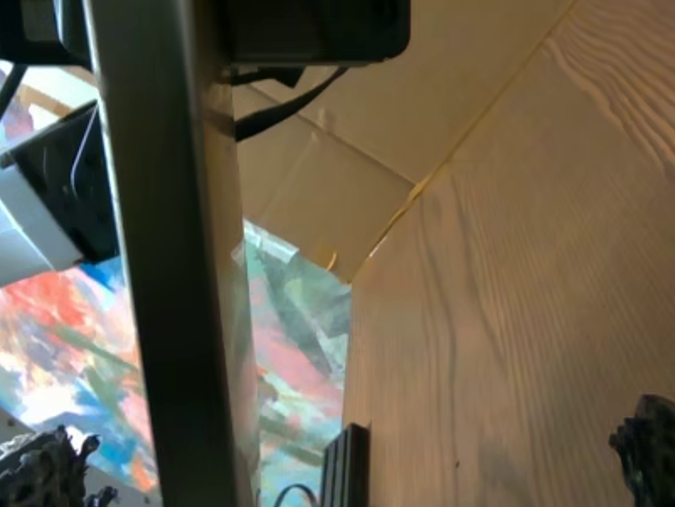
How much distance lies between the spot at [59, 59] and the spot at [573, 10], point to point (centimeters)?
Around 69.4 centimeters.

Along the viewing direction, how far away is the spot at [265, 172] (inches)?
The depth is 33.6 inches.

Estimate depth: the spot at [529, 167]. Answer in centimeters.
Roughly 57.2 centimeters from the viewpoint.

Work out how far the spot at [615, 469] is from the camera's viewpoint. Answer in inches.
Estimated at 12.0 inches.

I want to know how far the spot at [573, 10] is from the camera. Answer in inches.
Around 26.4 inches.

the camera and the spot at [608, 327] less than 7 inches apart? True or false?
False.

